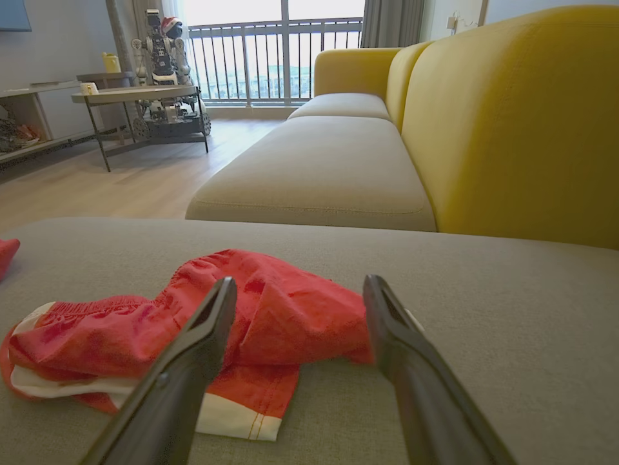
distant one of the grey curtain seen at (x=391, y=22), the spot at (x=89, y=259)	the grey curtain seen at (x=391, y=22)
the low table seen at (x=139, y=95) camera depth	2.01 m
